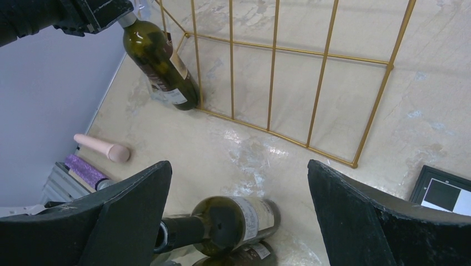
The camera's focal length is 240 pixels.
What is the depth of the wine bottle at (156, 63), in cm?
45.4
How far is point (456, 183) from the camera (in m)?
0.346
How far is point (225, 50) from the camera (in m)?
0.603
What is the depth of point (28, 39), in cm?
60.1
